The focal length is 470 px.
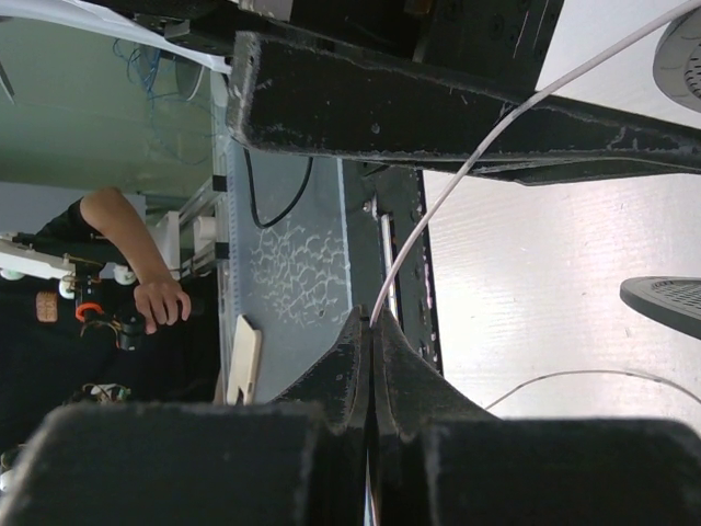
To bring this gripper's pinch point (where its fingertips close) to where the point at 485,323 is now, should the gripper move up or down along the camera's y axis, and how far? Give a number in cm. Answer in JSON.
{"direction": "down", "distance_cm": 2.9}

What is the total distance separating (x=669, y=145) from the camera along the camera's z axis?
0.09 m

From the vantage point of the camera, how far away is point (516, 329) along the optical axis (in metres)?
0.33

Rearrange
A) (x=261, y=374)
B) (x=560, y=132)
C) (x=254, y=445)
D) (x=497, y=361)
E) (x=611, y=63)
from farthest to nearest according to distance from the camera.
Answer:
1. (x=261, y=374)
2. (x=497, y=361)
3. (x=611, y=63)
4. (x=560, y=132)
5. (x=254, y=445)

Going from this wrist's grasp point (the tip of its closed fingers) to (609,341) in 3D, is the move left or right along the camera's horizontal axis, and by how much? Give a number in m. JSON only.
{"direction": "right", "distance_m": 0.148}

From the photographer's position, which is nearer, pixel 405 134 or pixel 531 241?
pixel 405 134

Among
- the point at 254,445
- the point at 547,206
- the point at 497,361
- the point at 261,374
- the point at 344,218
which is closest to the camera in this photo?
the point at 254,445

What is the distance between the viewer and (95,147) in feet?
6.64

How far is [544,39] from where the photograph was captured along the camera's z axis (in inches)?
5.44

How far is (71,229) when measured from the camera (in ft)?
3.26

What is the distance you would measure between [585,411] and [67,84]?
6.372 feet

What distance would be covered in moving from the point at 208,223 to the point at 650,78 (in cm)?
81.5

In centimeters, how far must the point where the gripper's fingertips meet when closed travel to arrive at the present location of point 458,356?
24.9

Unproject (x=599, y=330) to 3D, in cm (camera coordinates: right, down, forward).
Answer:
(15.1, 4.1, 27.7)

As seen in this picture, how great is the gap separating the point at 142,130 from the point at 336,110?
7.187ft

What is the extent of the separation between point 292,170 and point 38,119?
1.65 m

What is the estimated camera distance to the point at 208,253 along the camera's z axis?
0.90m

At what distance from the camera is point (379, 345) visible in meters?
0.11

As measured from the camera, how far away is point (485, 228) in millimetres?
354

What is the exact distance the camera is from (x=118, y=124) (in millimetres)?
1948

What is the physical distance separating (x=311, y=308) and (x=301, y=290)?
0.03 m

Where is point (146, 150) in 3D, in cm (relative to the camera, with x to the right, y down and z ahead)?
(-90.6, -50.1, 215.1)

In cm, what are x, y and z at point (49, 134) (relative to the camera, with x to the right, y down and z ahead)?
(-115.6, -49.7, 187.4)

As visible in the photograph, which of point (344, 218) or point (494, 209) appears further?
point (344, 218)

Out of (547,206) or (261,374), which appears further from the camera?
(261,374)

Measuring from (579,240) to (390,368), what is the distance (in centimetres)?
24.1

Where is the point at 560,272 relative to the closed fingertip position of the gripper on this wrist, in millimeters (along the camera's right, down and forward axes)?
(130, -11, 151)
